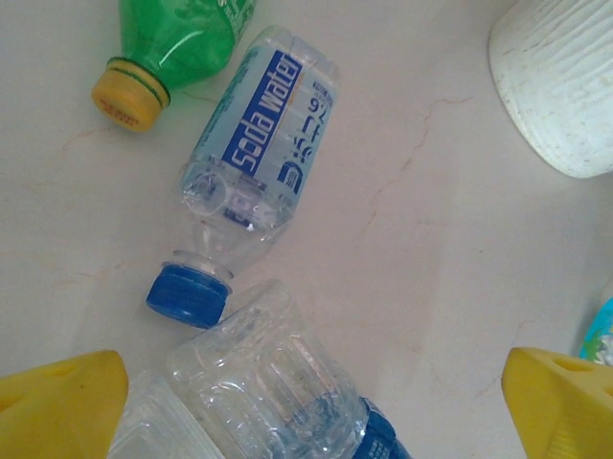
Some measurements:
Q: Which vertical line of a 3x3 composition grid lies closer to the green bottle seen at (x=177, y=42): right or left?
A: left
Q: Which sideways direction, right or left, would not bring the gripper nearer to the blue cap seen at (x=186, y=295) as the camera sees it?
A: right
Q: If you stood where the camera is, facing the same way, which way, right or left, would you turn your head to look straight at the green bottle seen at (x=177, y=42)?
A: left
